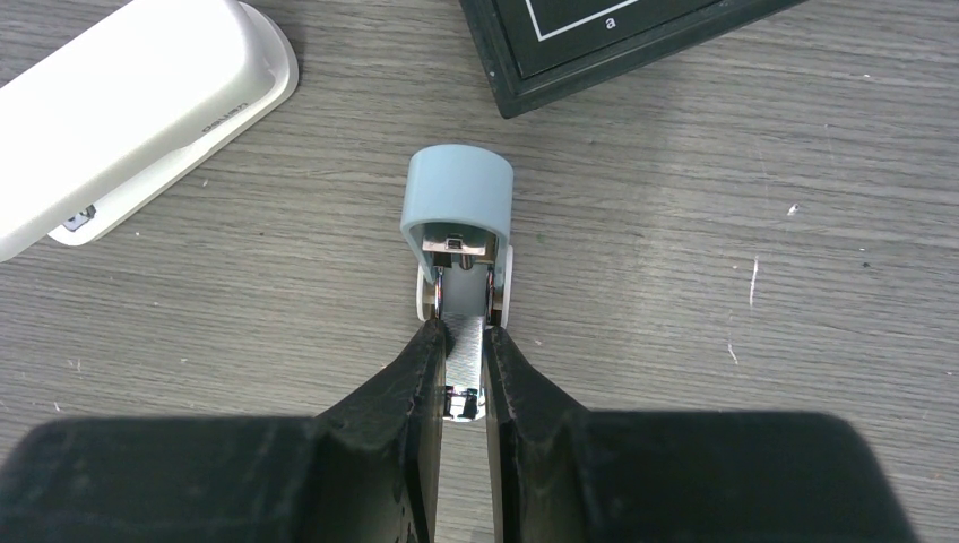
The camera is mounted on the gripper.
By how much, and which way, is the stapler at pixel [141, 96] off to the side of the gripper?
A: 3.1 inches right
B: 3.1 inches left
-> B: 3.1 inches left
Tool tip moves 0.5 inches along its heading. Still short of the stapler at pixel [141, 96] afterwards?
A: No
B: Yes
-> B: Yes
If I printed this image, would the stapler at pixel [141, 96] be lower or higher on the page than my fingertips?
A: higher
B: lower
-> A: higher
